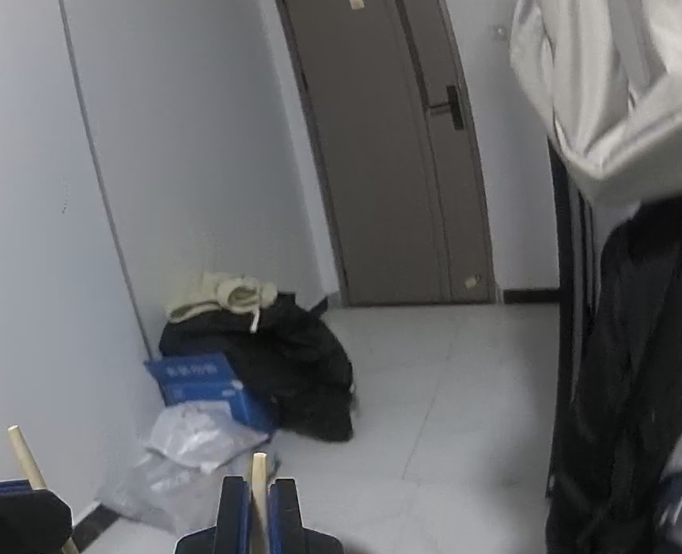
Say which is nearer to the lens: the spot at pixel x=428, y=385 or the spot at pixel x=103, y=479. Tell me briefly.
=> the spot at pixel x=103, y=479
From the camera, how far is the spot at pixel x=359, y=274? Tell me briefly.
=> Close to 2.71 m.
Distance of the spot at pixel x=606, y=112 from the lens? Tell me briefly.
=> I'd say 0.36 m.
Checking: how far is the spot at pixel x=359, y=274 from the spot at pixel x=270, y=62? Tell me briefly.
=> approx 1.25 m
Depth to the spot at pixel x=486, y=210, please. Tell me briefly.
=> The spot at pixel x=486, y=210 sits about 2.36 m away.
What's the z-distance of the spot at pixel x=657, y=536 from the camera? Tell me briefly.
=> Roughly 0.34 m from the viewpoint.
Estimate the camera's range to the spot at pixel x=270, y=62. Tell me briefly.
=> Approximately 2.40 m.
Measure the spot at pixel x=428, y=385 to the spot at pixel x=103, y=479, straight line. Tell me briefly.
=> It's about 1.14 m.
